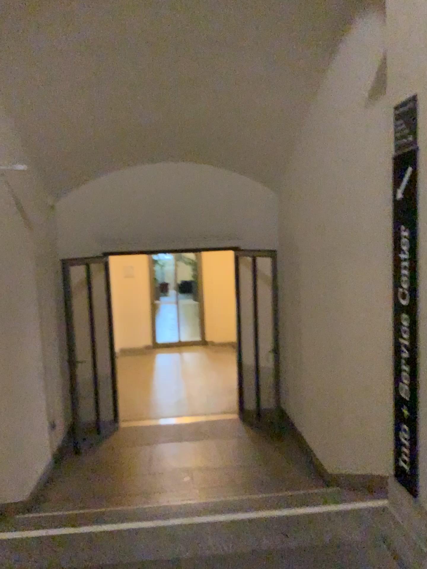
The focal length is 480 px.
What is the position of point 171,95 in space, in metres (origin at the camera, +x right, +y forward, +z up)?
(-0.42, 4.68, 1.83)

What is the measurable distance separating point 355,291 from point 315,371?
4.76 feet

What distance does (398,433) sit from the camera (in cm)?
215

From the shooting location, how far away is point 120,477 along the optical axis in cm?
478

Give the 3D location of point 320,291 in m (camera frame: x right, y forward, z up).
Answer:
(0.99, 4.47, -0.08)

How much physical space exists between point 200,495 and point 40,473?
5.03ft

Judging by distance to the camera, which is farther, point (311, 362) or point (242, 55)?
point (311, 362)

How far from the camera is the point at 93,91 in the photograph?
445 cm

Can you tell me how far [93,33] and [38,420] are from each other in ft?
11.4

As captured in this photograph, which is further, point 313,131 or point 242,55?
point 313,131

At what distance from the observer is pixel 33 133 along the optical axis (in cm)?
454

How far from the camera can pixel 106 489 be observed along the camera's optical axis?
14.8ft

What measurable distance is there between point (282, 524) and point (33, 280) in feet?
11.1

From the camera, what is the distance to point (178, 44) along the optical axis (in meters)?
4.11

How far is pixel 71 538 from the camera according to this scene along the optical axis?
8.32 ft

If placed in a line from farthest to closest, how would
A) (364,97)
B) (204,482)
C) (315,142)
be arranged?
(204,482)
(315,142)
(364,97)

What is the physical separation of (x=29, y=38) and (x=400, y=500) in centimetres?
398

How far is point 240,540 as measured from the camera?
244cm

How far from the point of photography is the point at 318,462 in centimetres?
470

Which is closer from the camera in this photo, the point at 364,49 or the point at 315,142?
the point at 364,49

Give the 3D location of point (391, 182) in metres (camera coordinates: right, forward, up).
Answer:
(0.79, 2.15, 0.45)

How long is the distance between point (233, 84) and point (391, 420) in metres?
3.22

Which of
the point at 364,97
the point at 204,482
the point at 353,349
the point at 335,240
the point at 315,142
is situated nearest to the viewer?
the point at 364,97
